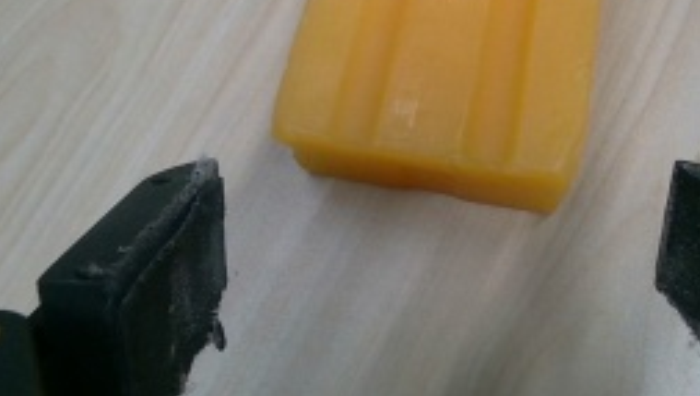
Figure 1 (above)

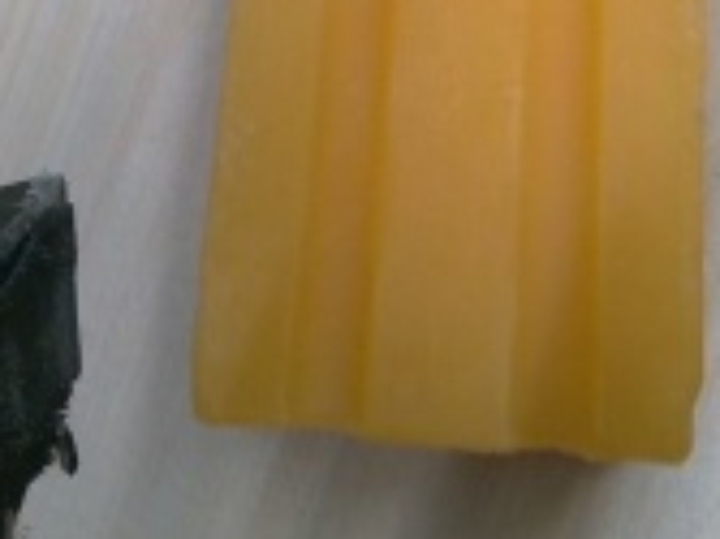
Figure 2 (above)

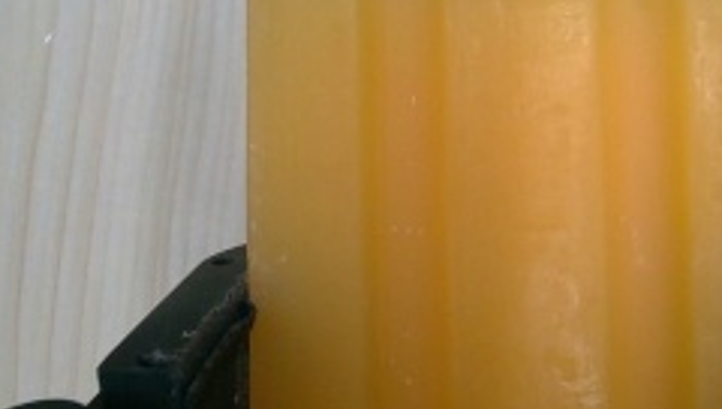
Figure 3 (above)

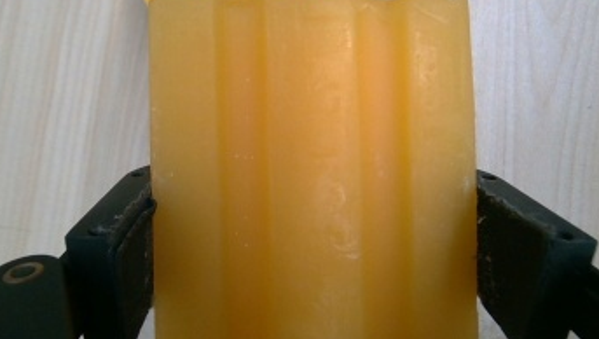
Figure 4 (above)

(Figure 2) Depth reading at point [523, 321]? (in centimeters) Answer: 13.0 cm
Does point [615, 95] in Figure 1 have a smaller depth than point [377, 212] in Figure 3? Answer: nope
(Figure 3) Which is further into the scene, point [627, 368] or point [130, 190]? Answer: point [130, 190]
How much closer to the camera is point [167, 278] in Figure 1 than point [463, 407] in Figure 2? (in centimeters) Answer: 5.2 cm
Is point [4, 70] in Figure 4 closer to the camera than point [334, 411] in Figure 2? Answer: nope
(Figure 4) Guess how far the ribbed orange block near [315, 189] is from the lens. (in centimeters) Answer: 7.5 cm
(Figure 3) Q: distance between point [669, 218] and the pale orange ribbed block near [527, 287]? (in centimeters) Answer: 1.9 cm
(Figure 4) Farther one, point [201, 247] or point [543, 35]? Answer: point [543, 35]
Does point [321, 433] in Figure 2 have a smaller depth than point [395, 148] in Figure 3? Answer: nope
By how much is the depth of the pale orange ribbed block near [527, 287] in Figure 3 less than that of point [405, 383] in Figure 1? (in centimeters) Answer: 7.5 cm
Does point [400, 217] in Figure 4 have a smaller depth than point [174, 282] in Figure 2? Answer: yep
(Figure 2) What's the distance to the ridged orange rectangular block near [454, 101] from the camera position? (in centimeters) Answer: 13.1 cm
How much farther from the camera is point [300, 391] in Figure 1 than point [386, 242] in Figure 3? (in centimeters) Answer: 7.4 cm
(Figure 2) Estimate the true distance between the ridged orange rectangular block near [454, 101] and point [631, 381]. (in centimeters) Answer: 4.5 cm
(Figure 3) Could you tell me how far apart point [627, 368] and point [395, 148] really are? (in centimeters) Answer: 3.8 cm
